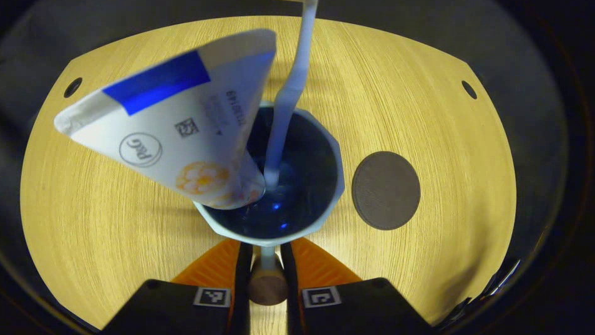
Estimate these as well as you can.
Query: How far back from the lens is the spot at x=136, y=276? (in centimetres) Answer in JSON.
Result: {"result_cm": 15.7}
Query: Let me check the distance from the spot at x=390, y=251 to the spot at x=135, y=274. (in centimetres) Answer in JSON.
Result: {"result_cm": 32.6}
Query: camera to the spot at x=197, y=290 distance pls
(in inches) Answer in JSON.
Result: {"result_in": 2.5}
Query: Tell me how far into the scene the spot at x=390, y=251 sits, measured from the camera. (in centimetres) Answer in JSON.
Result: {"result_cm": 21.2}
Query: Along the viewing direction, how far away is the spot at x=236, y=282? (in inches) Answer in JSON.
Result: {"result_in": 3.1}
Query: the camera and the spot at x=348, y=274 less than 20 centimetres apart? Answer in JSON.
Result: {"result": true}
